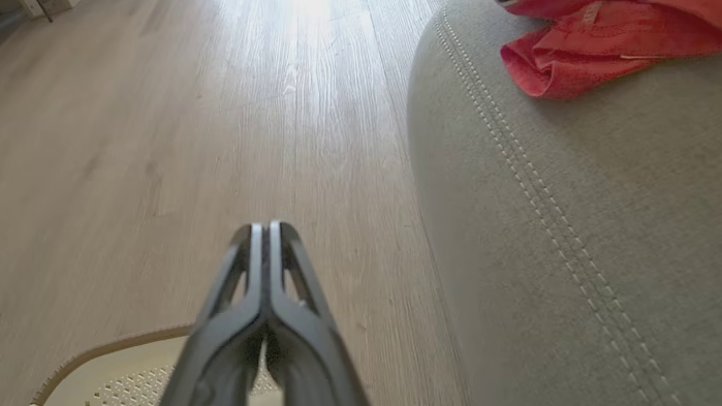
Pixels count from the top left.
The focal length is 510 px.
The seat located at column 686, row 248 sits 23.1 centimetres from the camera.
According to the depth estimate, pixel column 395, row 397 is 58.1 centimetres from the camera.
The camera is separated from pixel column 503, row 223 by 29.8 centimetres.
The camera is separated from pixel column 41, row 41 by 187.1 centimetres.
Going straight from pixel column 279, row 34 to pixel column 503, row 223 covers 115.0 centimetres.
